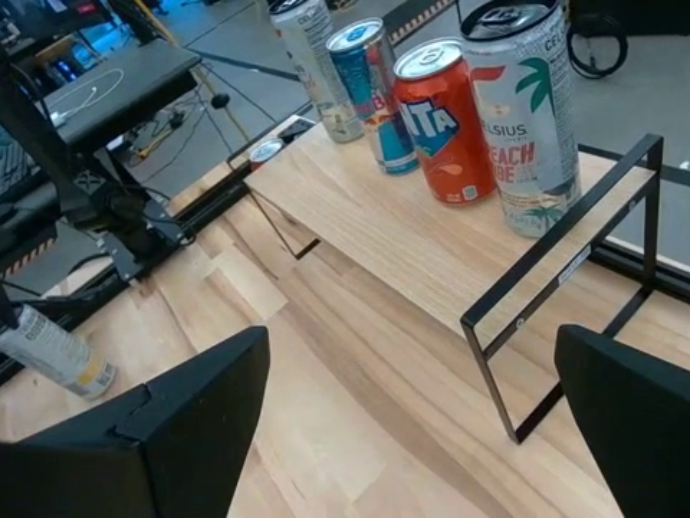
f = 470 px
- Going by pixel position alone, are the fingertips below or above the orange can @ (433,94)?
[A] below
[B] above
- [A] below
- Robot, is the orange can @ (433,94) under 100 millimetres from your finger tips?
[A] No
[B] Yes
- [A] No
